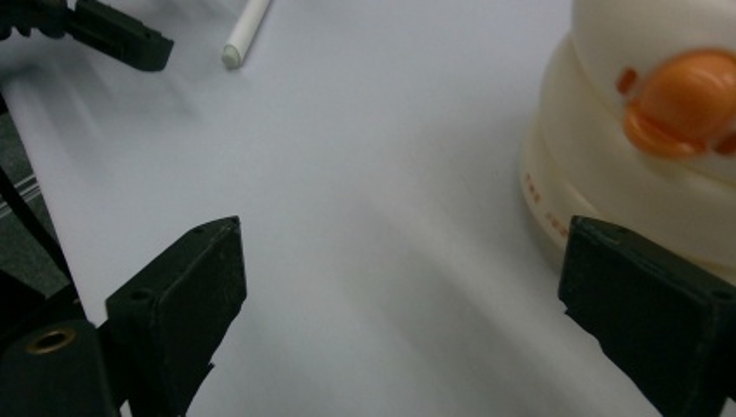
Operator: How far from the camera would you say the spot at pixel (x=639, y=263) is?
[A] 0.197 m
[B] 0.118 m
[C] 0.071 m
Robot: [C] 0.071 m
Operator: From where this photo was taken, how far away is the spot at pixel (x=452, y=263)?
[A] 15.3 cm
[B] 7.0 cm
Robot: [A] 15.3 cm
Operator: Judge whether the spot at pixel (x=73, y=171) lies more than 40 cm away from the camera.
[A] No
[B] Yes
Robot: [A] No
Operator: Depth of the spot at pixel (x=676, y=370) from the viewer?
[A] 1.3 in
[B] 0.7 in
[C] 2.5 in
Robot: [C] 2.5 in
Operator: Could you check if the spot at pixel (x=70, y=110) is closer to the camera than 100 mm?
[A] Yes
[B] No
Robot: [B] No
